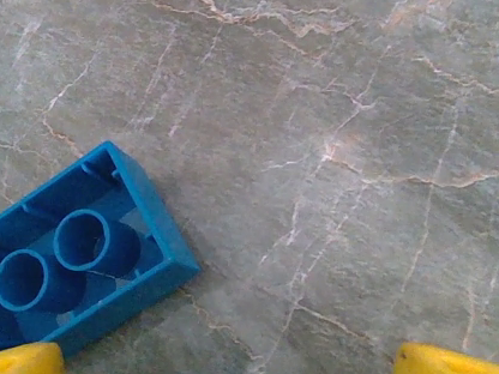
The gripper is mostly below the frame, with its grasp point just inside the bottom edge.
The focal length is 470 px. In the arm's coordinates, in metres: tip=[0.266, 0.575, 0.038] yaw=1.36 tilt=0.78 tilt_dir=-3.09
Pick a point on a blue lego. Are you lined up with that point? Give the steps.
Blue lego: pixel (122, 257)
Going straight down, the gripper lands at: (244, 362)
Error right in the picture ≈ -0.024 m
Error up in the picture ≈ 0.022 m
Picture right, in the arm's axes = (cos(yaw), sin(yaw)) = (cos(1.36), sin(1.36)) = (0.209, 0.978)
Picture up, in the arm's axes = (-sin(yaw), cos(yaw)) = (-0.978, 0.209)
Move = error right × picture right + error up × picture up = -0.024 × (0.209, 0.978) + 0.022 × (-0.978, 0.209) = (-0.027, -0.019) m
Target = tip + move = (0.266, 0.575) + (-0.027, -0.019) = (0.239, 0.556) m
Distance to move = √((-0.027)² + (-0.019)²) = 0.033 m
Lined up (within 0.02 m)? 0.033 ≥ 0.02, so no
